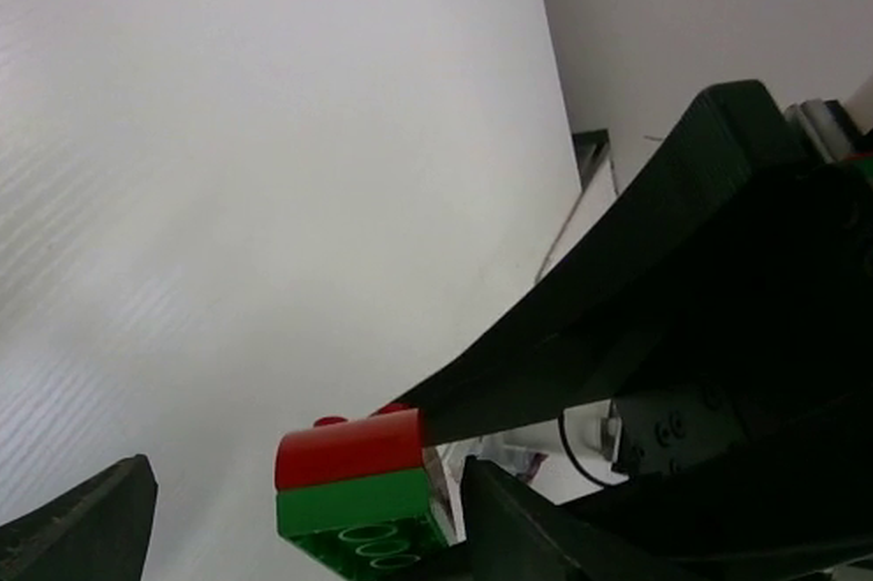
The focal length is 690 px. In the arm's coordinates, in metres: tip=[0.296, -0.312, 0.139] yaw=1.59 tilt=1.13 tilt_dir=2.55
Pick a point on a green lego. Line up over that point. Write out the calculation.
Green lego: at (374, 525)
Spot straight below the gripper: (304, 475)
Offset right in the image ≈ 0.000 m
Offset up in the image ≈ -0.008 m
Image right, in the arm's axes = (cos(yaw), sin(yaw)) = (cos(1.59), sin(1.59)) = (-0.019, 1.000)
Image up, in the arm's axes = (-sin(yaw), cos(yaw)) = (-1.000, -0.019)
Move = offset right * image right + offset up * image up = 0.000 * (-0.019, 1.000) + (-0.008) * (-1.000, -0.019) = (0.008, 0.000) m
New position = tip + move = (0.296, -0.312) + (0.008, 0.000) = (0.304, -0.312) m
Distance to move = sqrt(0.008^2 + 0.000^2) = 0.008 m
Lined up before moving (within 0.02 m)? 0.008 < 0.02, so yes
